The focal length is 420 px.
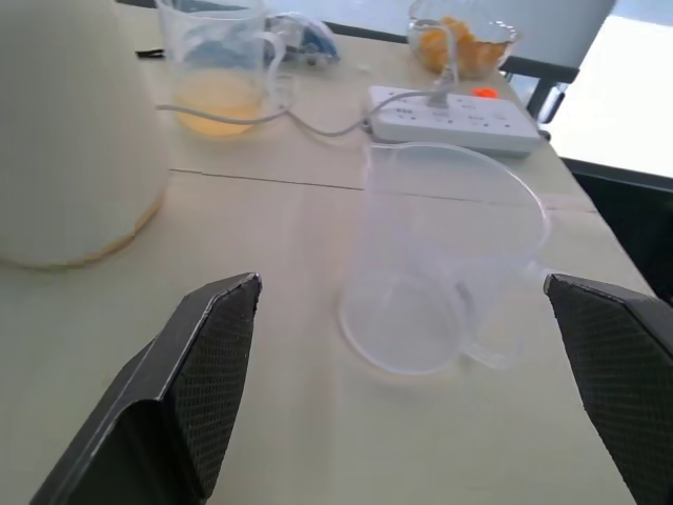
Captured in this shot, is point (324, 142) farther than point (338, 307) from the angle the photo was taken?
Yes

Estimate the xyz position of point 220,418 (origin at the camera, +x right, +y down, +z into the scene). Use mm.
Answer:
(-19, 29, 72)

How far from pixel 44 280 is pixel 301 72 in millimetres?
379

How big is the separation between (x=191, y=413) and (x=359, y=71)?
1.824 feet

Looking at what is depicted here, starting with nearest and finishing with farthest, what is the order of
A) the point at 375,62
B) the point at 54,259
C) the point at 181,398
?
the point at 181,398, the point at 54,259, the point at 375,62

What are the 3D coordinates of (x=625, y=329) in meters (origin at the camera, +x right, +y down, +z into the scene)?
(0.052, 0.014, 0.072)

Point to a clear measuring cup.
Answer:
(448, 262)

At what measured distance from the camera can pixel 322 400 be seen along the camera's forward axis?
0.231 metres

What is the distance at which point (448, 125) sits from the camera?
44.7 centimetres

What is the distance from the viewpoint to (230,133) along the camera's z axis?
395mm

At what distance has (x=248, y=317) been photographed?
0.092 m

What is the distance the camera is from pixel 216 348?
0.072 metres

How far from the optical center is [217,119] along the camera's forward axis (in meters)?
0.384

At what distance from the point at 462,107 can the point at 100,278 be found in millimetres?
415

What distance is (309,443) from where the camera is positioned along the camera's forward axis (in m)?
0.212

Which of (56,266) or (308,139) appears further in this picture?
(308,139)

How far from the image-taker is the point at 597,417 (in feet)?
0.260

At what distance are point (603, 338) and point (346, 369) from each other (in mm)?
181
